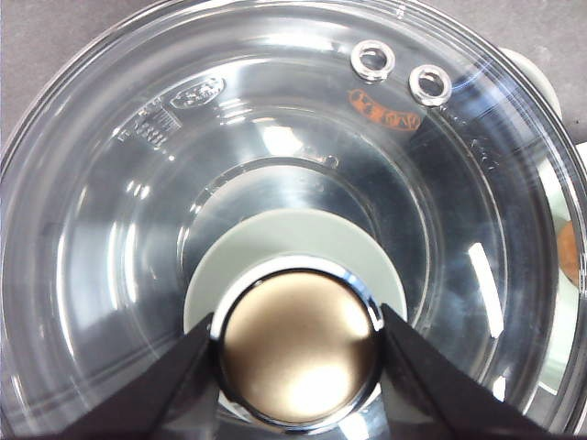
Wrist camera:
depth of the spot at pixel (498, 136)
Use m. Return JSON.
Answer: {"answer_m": 0.180}
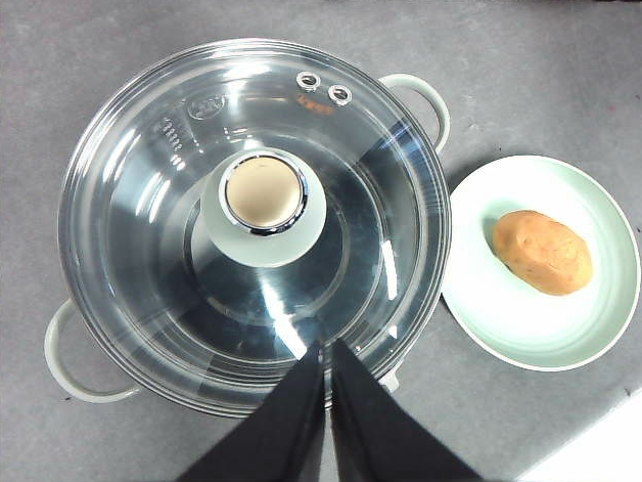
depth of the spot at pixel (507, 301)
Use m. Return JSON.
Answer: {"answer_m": 0.448}
